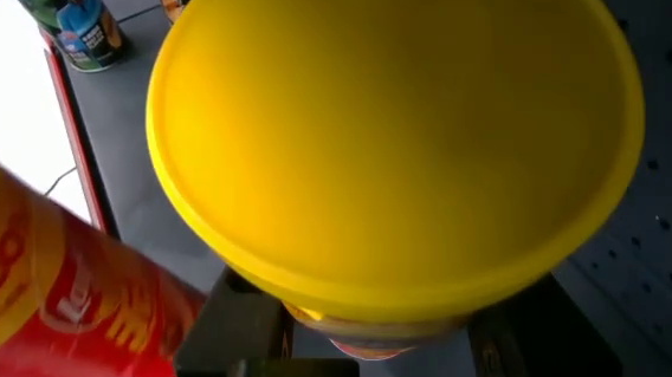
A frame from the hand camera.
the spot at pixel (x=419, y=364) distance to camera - 250mm
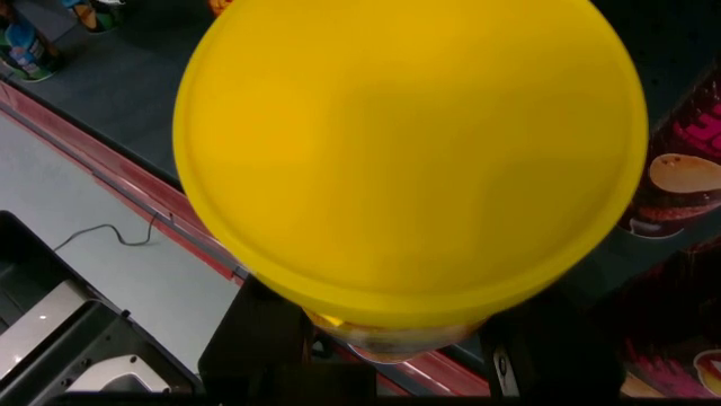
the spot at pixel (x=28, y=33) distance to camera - 500mm
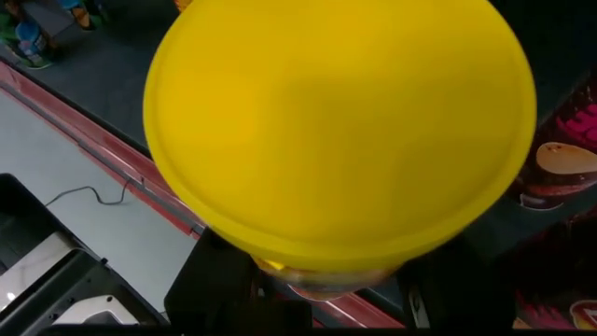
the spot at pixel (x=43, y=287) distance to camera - 437mm
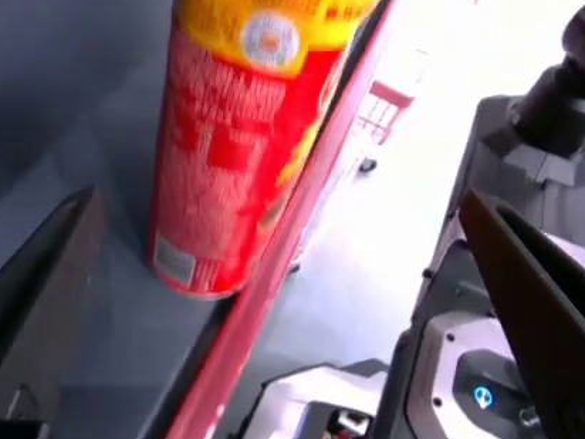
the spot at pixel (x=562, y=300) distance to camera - 94mm
